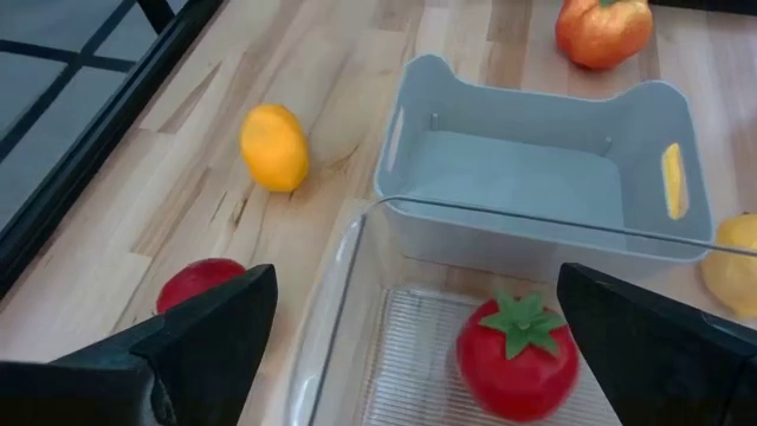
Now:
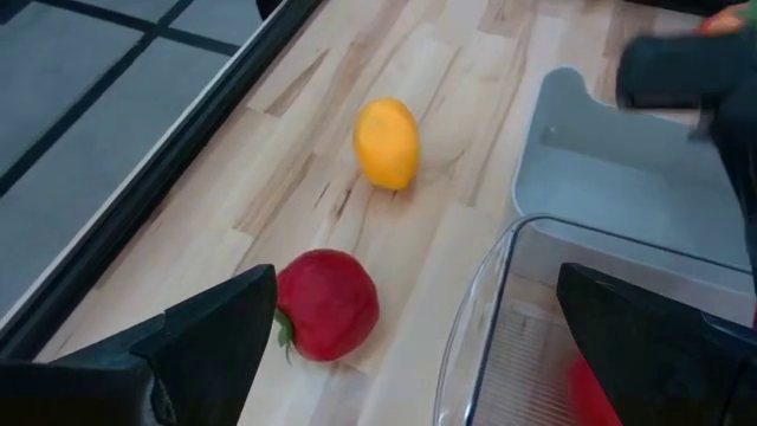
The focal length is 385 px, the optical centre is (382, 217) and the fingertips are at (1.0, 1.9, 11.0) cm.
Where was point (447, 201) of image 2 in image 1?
[342, 197]
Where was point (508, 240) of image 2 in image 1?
[357, 225]
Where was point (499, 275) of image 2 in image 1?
[349, 259]
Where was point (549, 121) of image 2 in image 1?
[429, 107]
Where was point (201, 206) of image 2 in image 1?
[95, 234]
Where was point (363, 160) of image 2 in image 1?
[251, 167]
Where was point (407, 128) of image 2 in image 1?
[290, 132]
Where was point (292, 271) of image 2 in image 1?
[171, 285]
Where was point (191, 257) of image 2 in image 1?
[86, 286]
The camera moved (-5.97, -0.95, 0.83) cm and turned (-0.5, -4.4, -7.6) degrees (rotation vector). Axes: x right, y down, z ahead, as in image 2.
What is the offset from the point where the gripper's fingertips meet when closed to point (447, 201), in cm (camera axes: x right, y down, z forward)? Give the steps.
In image 1: (342, 197)
Lens distortion: small
Without the rotation = (342, 197) rotated by (0.5, 4.4, 7.6) degrees = (375, 191)
Parallax in x = 375 - 447 = -72 px
Pixels from centre = 375 - 382 = -7 px
Depth = (focal length · move right - pixels from centre · move ahead) / parallax = (385 · (-5.97) - (-7) · 0.83) / (-72) = (-2298.45 - (-5.81)) / (-72) = -2292.64 / (-72) = 31.8 cm
Right of the camera = (x - centre x) · depth / focal length = (447 - 382) · 31.8 / 385 = 5.4 cm
Down from the camera = (y - centre y) · depth / focal length = (201 - 217) · 31.8 / 385 = -1.3 cm
From the fingertips = (right, down, depth) - fingertips = (5.4, -1.3, 31.8) - (1.0, 1.9, 11.0) = (4.4, -3.2, 20.8) cm
Between the fingers? no
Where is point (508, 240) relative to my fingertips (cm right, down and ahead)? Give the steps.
In image 1: (357, 225)
Lens distortion: small
Without the rotation = (357, 225) rotated by (0.5, 4.4, 7.6) degrees = (386, 220)
Parallax in x = 386 - 508 = -122 px
Pixels from centre = 386 - 382 = 4 px
Depth = (focal length · move right - pixels from centre · move ahead) / parallax = (385 · (-5.97) - 4 · 0.83) / (-122) = (-2298.45 - 3.32) / (-122) = -2301.77 / (-122) = 18.9 cm
Right of the camera = (x - centre x) · depth / focal length = (508 - 382) · 18.9 / 385 = 6.2 cm
Down from the camera = (y - centre y) · depth / focal length = (240 - 217) · 18.9 / 385 = 1.1 cm
From the fingertips = (right, down, depth) - fingertips = (6.2, 1.1, 18.9) - (1.0, 1.9, 11.0) = (5.2, -0.8, 7.9) cm
Between the fingers? no
